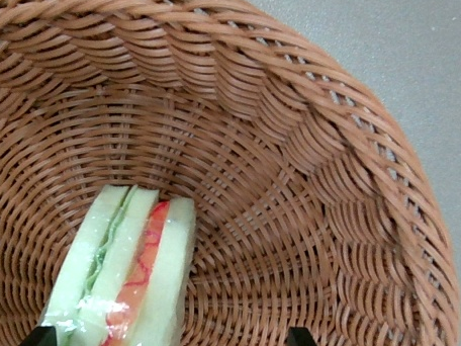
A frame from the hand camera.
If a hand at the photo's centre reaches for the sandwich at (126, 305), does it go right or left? left
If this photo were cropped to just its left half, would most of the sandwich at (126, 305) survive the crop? yes
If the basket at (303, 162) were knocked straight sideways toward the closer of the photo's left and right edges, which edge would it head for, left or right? right
